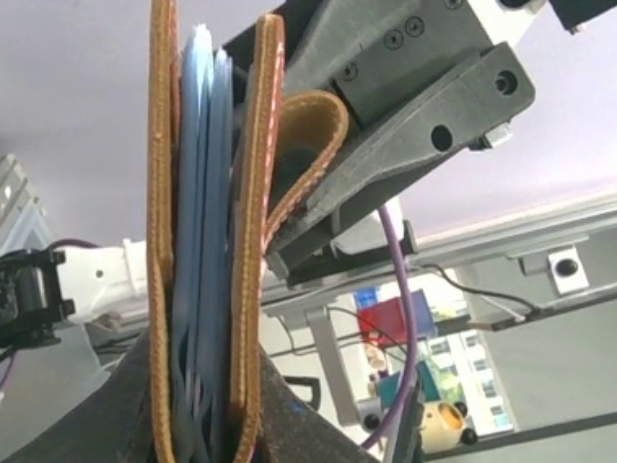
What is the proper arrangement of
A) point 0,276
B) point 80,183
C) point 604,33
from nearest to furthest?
1. point 0,276
2. point 604,33
3. point 80,183

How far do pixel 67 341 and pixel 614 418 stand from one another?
2.922 m

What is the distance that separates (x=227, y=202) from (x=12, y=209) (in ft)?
2.736

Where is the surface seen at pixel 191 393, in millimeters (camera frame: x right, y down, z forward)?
(-16, 22, 96)

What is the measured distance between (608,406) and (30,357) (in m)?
3.052

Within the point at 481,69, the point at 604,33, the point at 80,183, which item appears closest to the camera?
the point at 481,69

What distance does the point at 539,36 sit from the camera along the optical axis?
81.8 centimetres

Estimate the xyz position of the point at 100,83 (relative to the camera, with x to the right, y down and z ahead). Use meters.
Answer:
(-0.253, -0.178, 0.830)

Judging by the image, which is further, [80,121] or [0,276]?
[80,121]

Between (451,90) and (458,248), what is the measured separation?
0.714 metres

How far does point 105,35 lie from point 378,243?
1.403 ft

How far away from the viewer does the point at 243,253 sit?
0.095 meters

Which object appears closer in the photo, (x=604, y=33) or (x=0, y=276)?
(x=0, y=276)

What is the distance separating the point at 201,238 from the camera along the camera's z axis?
9.6cm

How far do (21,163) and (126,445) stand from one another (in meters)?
0.887

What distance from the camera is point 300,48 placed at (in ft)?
0.660

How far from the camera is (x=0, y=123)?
84.7cm

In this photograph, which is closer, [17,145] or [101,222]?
[17,145]

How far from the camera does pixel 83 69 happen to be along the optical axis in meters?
0.818

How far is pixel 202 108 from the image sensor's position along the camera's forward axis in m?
0.097

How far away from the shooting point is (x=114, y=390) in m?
0.098

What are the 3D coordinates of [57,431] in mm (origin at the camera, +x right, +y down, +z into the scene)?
(-31, 24, 82)

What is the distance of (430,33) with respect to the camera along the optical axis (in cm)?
23.6
